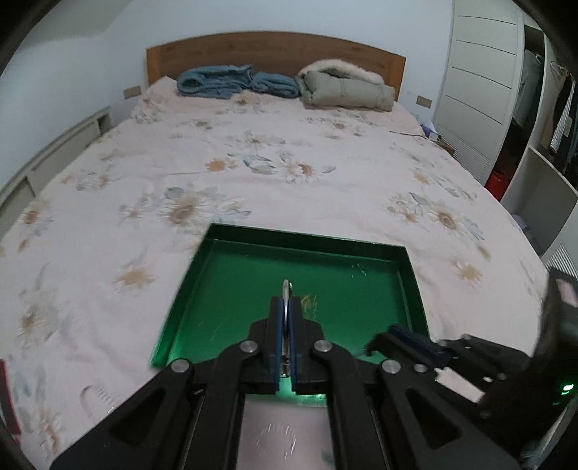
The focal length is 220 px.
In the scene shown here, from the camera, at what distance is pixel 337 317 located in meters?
0.259

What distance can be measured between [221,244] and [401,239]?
30.6 centimetres

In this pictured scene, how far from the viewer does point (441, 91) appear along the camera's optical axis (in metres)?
1.221

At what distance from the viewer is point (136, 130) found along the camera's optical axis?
744mm

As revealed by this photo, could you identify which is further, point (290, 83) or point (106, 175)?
point (290, 83)

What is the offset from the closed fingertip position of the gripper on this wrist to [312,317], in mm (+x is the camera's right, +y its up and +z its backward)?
(32, -55, -126)

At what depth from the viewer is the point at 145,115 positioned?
845 millimetres

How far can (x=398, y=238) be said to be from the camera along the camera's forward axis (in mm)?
360

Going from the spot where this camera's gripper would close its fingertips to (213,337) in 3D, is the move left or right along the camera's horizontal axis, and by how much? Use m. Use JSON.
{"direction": "left", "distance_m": 0.084}

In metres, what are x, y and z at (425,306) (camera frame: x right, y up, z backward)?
(0.201, -0.091, -0.268)

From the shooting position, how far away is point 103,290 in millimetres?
246

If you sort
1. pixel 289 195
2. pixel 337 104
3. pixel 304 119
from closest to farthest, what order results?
1. pixel 289 195
2. pixel 304 119
3. pixel 337 104

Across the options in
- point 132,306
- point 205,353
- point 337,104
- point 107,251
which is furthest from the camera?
point 337,104

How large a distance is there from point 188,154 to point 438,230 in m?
0.659

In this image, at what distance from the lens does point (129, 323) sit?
0.724ft

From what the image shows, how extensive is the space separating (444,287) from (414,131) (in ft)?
3.466

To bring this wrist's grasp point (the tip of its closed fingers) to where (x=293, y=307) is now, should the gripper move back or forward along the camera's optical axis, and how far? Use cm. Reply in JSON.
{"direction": "back", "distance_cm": 2.1}

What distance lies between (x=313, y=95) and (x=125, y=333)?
3.782 ft

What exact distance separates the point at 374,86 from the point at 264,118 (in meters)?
0.683

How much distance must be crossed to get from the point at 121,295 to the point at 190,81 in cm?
117.2

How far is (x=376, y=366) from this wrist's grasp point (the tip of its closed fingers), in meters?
0.072

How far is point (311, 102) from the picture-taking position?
0.939 metres

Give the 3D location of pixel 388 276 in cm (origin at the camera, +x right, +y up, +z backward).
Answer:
(15.3, -4.9, -30.7)

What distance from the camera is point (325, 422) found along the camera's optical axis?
0.554 feet

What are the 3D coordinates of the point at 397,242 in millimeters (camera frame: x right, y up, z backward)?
(192, 1, -352)

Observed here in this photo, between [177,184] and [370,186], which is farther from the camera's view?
[370,186]

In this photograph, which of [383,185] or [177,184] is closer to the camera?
[177,184]
